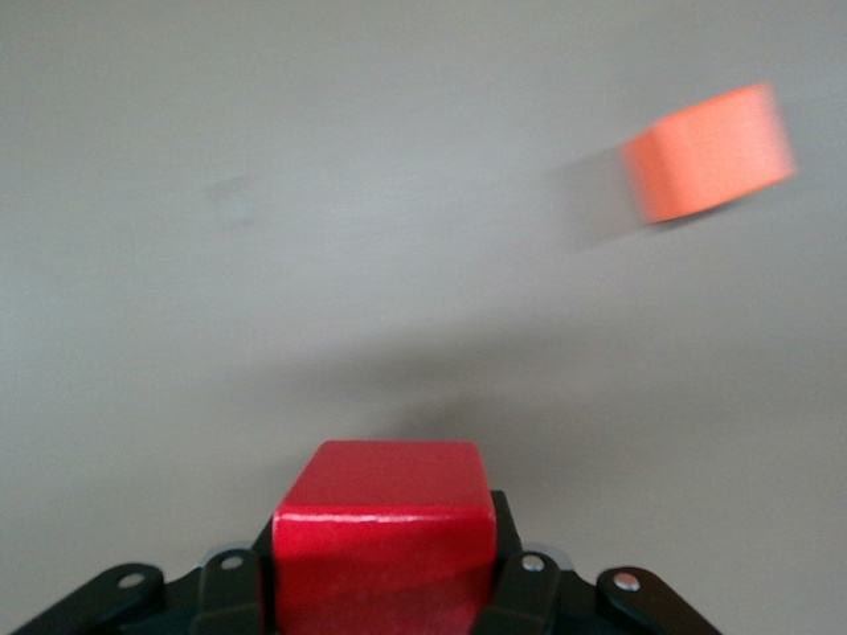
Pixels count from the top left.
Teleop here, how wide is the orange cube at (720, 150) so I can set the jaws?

Around 52 mm, I'd say.

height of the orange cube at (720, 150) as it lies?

Its top is 44 mm up.

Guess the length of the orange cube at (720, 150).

Best guess, 94 mm.

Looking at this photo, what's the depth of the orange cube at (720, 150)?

Around 257 mm.

